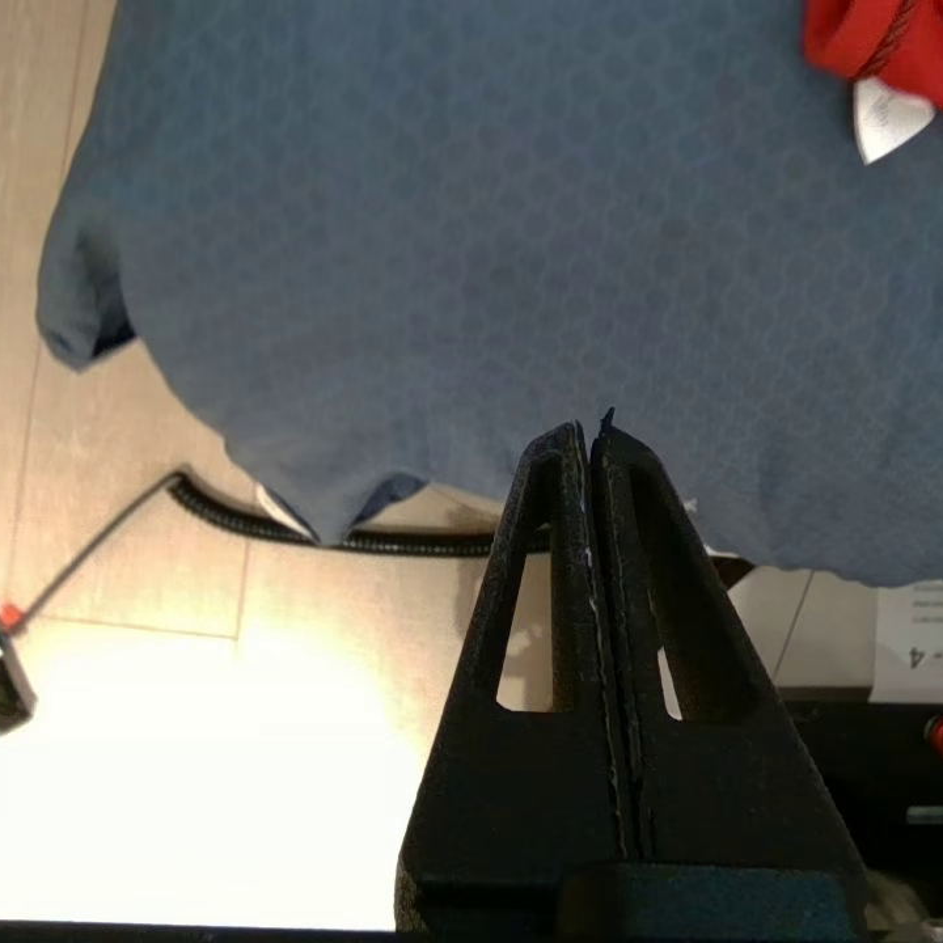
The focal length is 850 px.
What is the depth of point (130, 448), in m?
0.743
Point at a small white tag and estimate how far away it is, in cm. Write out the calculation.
Location: (892, 113)
Edge pixels: (862, 79), (905, 143)
Size in the image = √((905 - 862)² + (143 - 79)²) = 77 px
Actual size ≈ 1.7 cm
Distance from the camera = focal length · actual size / size in the image = 850 · 1.7 / 77 = 18.8 cm
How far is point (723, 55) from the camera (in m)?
0.185
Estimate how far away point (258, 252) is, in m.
0.214
